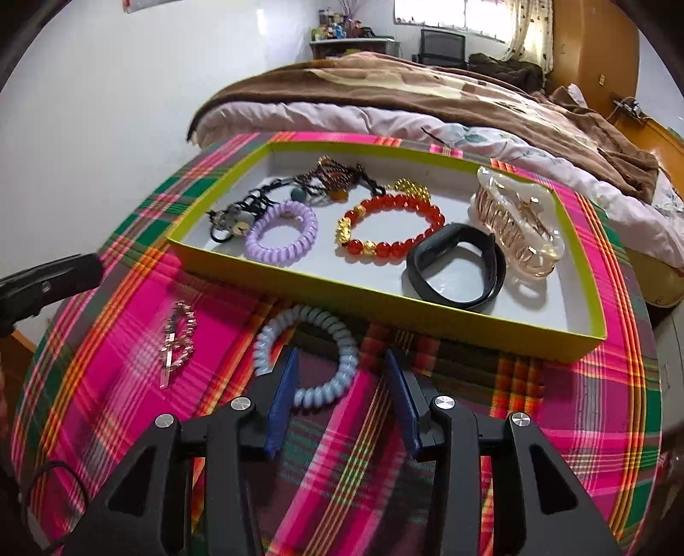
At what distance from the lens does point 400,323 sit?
0.131 metres

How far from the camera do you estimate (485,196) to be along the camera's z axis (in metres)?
0.159

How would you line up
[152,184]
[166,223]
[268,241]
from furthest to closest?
[152,184] > [166,223] > [268,241]

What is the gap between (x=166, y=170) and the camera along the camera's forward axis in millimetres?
1085

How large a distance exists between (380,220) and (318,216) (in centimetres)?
4.7

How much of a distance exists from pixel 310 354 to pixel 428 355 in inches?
2.41

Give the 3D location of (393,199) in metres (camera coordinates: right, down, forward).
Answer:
(0.041, -0.068, 0.192)

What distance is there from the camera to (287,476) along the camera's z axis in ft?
0.312

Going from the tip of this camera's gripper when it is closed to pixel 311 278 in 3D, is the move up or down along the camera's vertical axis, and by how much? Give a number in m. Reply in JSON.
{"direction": "up", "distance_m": 0.041}

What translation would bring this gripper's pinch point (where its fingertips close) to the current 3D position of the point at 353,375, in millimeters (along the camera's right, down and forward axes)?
(5, 6, -8)

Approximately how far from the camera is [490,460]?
0.090 meters

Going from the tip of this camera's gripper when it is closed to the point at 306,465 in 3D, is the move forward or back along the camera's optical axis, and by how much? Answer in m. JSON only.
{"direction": "back", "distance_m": 0.031}

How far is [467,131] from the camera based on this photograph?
44.1 centimetres

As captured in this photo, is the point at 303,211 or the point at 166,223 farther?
the point at 166,223

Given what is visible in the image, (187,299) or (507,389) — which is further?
(187,299)

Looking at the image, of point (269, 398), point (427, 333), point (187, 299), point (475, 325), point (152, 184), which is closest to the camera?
point (269, 398)

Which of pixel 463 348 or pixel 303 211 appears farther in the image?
pixel 303 211

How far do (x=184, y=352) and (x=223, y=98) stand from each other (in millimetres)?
769

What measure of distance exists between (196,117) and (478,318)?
0.925m

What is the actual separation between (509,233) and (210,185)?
286mm

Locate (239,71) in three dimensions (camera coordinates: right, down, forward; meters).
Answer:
(-0.664, -1.418, 1.201)

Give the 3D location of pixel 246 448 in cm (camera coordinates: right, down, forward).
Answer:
(-2.7, 4.7, 6.3)

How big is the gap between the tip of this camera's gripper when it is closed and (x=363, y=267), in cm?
6.0

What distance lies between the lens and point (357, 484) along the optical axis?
92 mm

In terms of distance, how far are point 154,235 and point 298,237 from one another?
15.5 centimetres

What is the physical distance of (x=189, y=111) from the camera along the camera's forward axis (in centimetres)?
104.4

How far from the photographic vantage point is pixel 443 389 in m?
0.115
